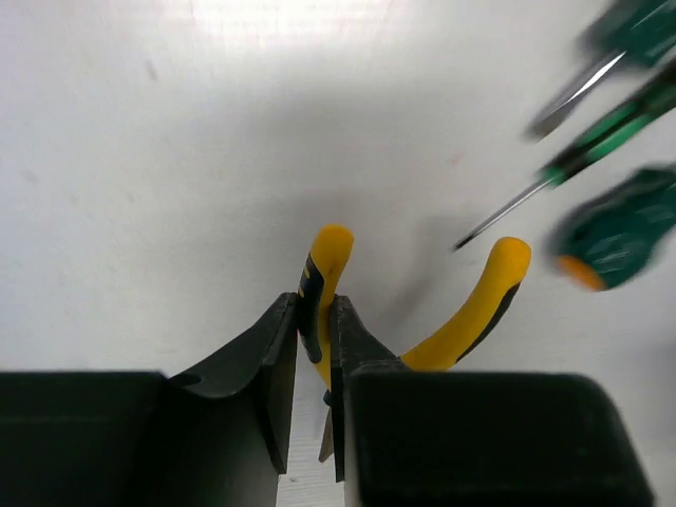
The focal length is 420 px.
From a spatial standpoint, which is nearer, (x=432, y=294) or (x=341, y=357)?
(x=341, y=357)

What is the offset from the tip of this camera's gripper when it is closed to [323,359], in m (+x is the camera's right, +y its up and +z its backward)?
(0.003, -0.021, -0.005)

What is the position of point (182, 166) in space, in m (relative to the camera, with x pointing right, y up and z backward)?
(-0.062, 0.038, -0.174)

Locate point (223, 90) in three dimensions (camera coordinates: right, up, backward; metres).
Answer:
(-0.042, 0.066, -0.162)

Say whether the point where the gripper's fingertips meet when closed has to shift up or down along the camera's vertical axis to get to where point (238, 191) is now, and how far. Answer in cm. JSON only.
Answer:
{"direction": "up", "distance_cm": 4.5}

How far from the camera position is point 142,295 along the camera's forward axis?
0.654 ft

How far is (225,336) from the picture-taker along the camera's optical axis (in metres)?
0.212

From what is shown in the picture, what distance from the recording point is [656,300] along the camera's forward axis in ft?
0.707

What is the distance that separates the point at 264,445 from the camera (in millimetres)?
77

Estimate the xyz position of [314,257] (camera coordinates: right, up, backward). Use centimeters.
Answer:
(-0.5, 0.0, -12.5)

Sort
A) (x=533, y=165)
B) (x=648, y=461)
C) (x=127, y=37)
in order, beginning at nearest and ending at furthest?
(x=127, y=37)
(x=533, y=165)
(x=648, y=461)

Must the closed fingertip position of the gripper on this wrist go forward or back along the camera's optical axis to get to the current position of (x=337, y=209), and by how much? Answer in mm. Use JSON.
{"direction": "forward", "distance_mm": 36}

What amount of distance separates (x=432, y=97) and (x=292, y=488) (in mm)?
244

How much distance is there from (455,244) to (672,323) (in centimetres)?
13.6

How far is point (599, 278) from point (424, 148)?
9.2 cm

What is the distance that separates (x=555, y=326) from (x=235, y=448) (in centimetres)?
21.0

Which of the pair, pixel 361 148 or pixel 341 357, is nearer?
pixel 341 357

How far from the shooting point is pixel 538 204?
18.9cm

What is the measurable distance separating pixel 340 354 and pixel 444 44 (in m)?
0.131

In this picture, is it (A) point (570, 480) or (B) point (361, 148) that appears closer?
(A) point (570, 480)

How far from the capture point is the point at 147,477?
0.037m

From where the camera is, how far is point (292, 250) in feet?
0.633

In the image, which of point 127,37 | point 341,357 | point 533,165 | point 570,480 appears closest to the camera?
point 570,480

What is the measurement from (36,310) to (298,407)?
0.469ft

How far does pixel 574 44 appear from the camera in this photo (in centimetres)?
16.1

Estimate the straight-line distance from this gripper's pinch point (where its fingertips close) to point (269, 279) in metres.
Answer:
0.055

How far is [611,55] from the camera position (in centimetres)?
15.5
